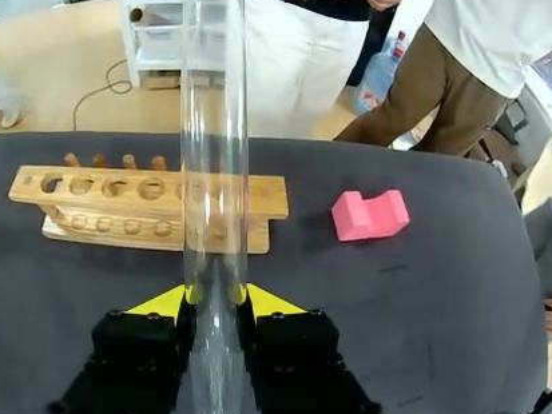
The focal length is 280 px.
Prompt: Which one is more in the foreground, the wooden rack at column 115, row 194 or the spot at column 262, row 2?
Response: wooden rack at column 115, row 194

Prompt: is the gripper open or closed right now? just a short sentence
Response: it's closed around a clear tube.

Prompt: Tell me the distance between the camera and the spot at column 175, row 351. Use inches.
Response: 2.7

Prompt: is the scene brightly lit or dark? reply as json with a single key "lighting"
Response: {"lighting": "bright"}

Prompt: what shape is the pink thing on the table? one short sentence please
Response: it's a small block with a dip in the top, a bit like a u-shaped cradle.

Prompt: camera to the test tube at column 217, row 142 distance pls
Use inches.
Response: 3.5

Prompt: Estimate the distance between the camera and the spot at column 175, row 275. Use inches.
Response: 9.9

